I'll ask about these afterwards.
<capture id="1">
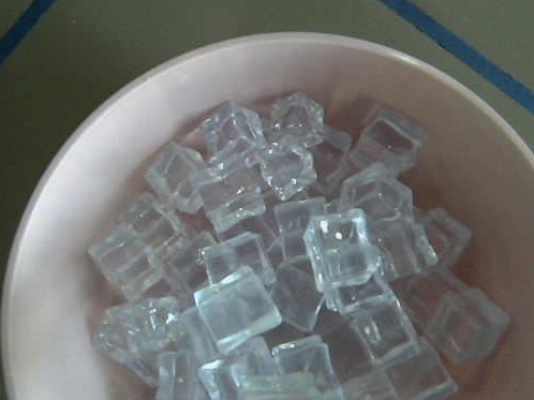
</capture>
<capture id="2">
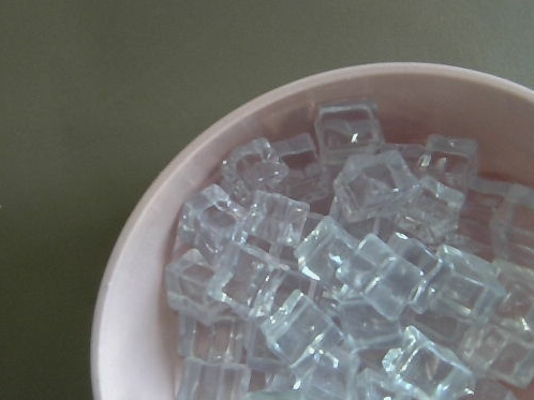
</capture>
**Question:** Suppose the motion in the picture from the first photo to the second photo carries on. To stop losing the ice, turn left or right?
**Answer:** Right.

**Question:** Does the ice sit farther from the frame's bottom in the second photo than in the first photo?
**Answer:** Yes.

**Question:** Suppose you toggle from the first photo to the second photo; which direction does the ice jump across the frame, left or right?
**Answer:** Right.

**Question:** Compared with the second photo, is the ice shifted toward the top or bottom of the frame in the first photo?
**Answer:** Bottom.

